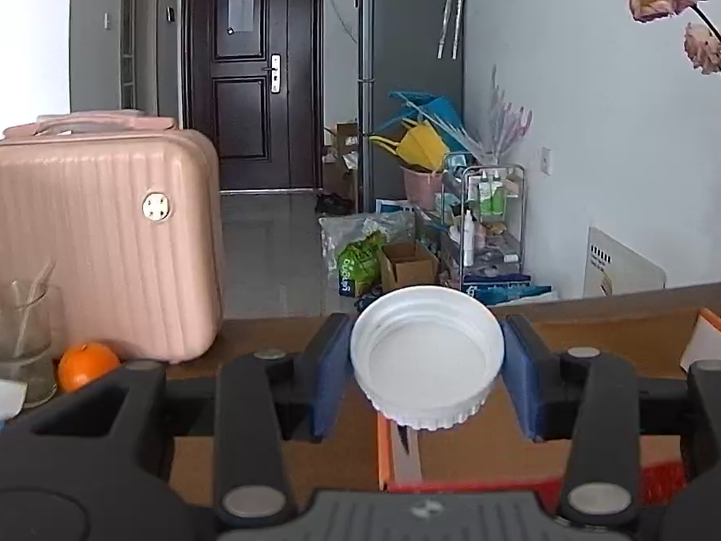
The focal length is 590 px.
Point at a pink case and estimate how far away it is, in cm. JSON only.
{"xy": [86, 240], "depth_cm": 49.7}
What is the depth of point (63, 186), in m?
0.481
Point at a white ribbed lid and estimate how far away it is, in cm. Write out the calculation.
Position in the image: (428, 360)
Edge pixels: (427, 285), (427, 431)
Span in pixels = 431 − 285 = 146 px
Real span ≈ 3.5 cm
Depth = focal length × real span / span in pixels = 590 × 3.5 / 146 = 14.1 cm
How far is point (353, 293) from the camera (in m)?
2.625
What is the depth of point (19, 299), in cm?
47.4
